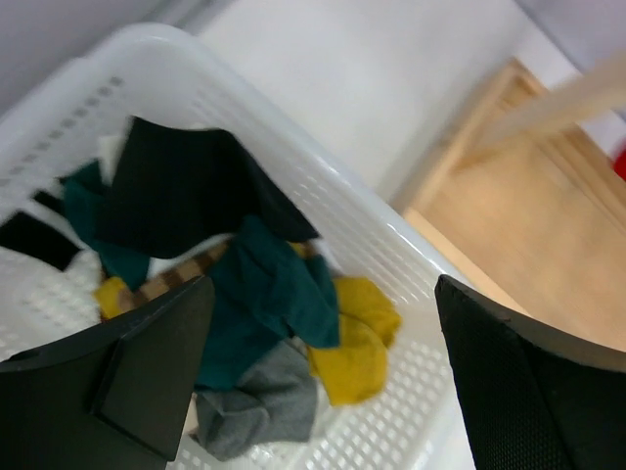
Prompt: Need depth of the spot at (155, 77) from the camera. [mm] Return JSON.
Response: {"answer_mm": 264}

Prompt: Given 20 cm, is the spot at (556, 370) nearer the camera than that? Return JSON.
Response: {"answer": true}

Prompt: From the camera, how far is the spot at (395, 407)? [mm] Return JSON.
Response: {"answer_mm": 309}

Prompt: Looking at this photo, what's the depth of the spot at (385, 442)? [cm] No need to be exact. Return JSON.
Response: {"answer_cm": 29}

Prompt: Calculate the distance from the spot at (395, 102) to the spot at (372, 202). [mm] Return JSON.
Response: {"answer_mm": 190}

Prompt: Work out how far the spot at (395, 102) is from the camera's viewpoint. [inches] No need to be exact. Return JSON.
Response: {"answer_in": 17}

